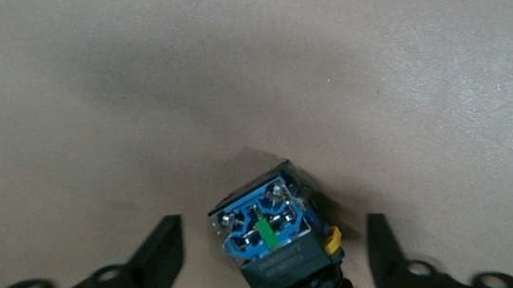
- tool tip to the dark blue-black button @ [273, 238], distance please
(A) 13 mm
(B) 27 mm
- (B) 27 mm
